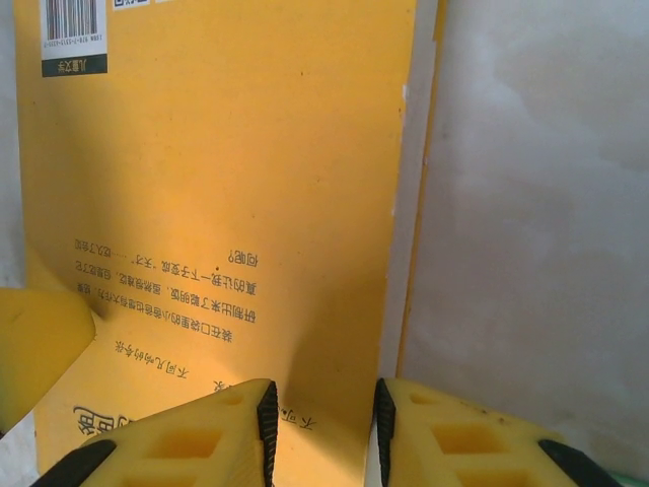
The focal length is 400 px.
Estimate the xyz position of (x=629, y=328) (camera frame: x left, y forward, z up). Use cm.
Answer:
(-6.0, 7.8, -1.6)

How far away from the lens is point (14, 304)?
9.6 centimetres

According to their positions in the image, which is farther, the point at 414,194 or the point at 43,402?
the point at 43,402

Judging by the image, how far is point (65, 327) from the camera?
0.363 feet

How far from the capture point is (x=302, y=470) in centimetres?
10.2

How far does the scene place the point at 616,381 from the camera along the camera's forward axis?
0.262 feet

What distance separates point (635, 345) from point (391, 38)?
0.251 ft

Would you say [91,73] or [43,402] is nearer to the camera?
[91,73]

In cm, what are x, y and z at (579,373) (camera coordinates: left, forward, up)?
(-5.3, 8.3, -2.6)

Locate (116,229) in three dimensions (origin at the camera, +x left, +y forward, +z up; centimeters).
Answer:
(6.4, 12.1, 0.6)

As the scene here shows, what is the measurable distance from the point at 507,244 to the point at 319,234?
41mm

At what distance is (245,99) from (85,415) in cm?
12.7

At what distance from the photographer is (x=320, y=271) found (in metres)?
0.091

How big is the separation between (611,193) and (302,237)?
63mm

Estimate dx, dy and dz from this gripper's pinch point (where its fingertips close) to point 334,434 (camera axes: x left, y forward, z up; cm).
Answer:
(-0.2, 0.3, -1.0)

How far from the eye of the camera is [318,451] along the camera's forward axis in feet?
0.323

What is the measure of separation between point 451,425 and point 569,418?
0.109ft

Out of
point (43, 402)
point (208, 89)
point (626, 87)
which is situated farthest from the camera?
point (43, 402)

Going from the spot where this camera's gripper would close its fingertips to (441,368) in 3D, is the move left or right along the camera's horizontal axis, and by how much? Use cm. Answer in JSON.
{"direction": "right", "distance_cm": 2.8}

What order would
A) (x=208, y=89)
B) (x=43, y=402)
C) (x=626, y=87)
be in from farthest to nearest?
(x=43, y=402)
(x=208, y=89)
(x=626, y=87)

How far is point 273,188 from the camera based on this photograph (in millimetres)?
93

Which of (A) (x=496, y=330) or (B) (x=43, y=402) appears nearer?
(A) (x=496, y=330)

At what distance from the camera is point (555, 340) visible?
8.4 centimetres

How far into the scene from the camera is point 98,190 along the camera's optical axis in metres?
0.122

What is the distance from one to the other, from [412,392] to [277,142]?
2.42 inches

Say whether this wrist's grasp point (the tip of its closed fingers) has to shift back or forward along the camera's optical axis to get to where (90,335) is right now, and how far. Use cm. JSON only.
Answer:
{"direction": "forward", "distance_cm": 3.1}

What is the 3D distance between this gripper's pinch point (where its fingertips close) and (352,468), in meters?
0.019
